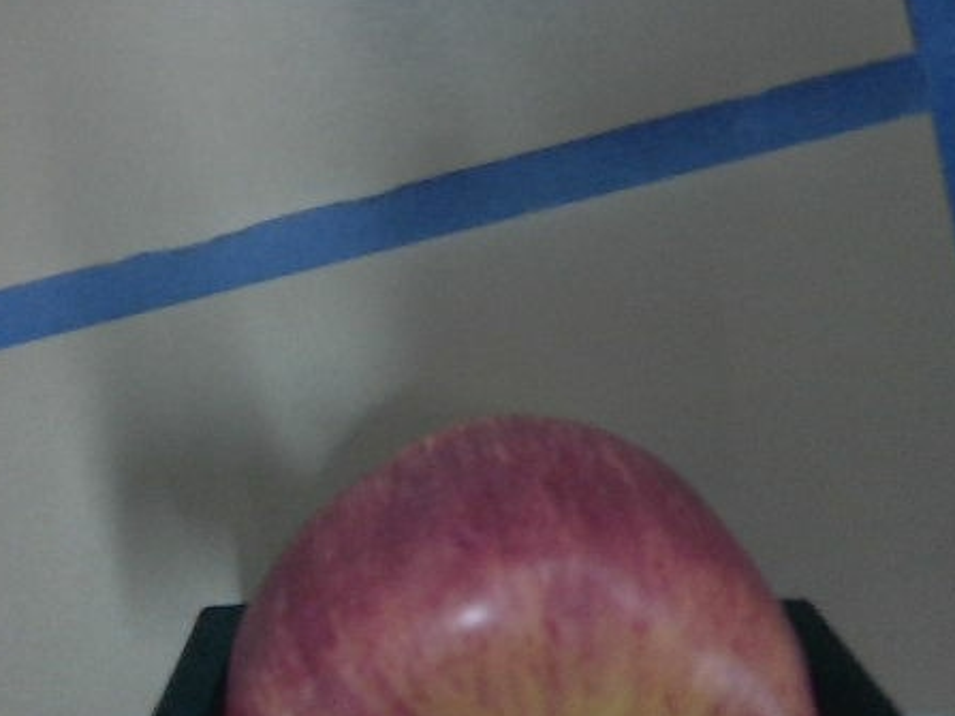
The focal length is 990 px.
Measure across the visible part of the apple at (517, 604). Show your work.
Actual size: about 7.0 cm
Edges: (248, 604), (780, 604)
Apparent size = 780 - 248 = 532 px
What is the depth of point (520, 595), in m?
0.118
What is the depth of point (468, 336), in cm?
16.9
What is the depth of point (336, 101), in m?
0.169
